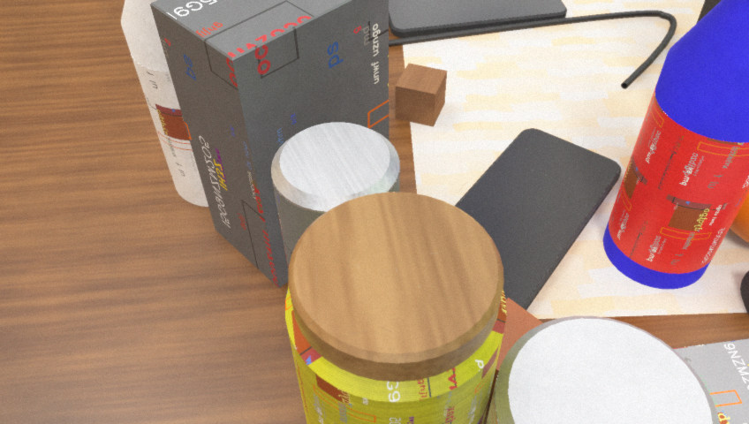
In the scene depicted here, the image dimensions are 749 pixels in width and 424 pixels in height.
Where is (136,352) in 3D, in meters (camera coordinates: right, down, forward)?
(-0.130, 0.077, 0.368)

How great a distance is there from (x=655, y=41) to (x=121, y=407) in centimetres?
49.0

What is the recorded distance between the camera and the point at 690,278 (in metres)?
0.39

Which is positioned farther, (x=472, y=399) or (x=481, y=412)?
(x=481, y=412)

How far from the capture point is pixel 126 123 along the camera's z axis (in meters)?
0.50

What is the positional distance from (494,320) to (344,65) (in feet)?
0.55

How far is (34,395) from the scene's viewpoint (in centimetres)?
35.1

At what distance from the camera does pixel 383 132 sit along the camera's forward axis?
0.39 m

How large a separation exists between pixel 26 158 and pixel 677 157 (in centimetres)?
42.2

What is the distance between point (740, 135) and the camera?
304 millimetres

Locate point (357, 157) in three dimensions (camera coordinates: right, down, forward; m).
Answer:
(-0.007, -0.022, 0.273)

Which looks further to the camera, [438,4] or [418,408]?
[438,4]

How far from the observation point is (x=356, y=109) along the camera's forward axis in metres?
0.36

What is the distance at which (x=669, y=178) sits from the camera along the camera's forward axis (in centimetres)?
33.6

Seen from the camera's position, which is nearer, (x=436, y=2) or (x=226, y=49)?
(x=226, y=49)

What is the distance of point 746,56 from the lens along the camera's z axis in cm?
28.6

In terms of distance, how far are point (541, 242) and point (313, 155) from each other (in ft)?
0.61

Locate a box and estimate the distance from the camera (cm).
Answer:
[268, 95], 30.5 cm
